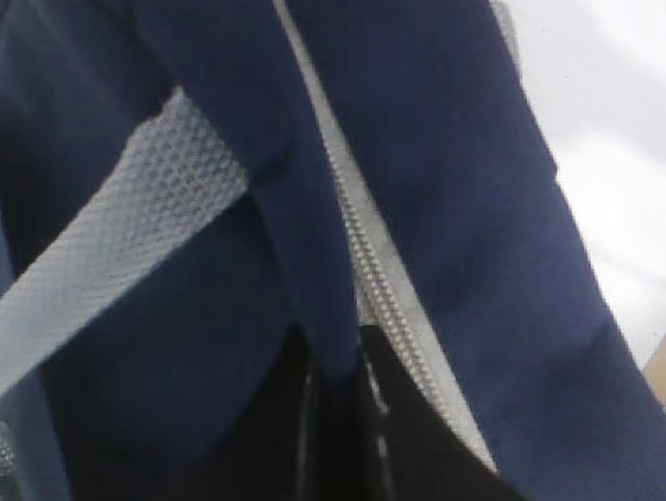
Depth reading at the spot at 381,350? [centimeters] It's about 10.6 cm away.
Between the spot at 566,158 and the spot at 355,376, which is at greater depth? The spot at 566,158 is the more distant one.
Please give distance of the spot at 251,452 from the spot at 420,394. [centimeters] About 2.6 cm apart.
